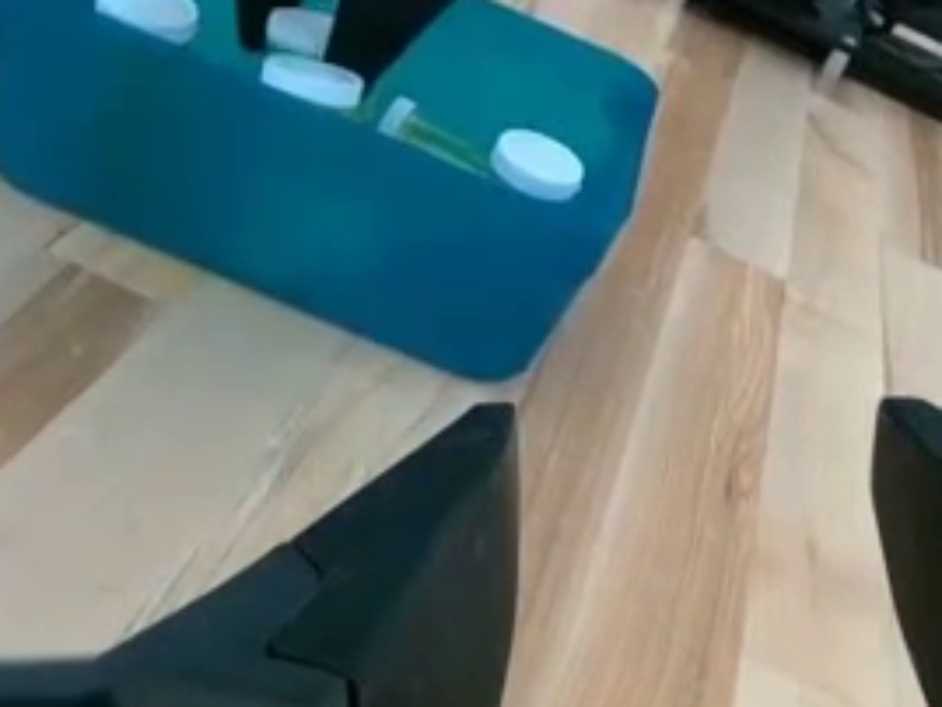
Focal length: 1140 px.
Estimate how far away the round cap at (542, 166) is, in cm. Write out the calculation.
Actual size ≈ 2.6 cm
Edge pixels: (492, 150), (578, 179)
Size in the image = √((578 − 492)² + (179 − 150)²) = 91 px
Depth = focal length × actual size / size in the image = 1140 × 2.6 / 91 = 32.6 cm
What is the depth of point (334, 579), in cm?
7.0
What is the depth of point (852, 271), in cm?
50.8
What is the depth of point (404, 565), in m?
0.072
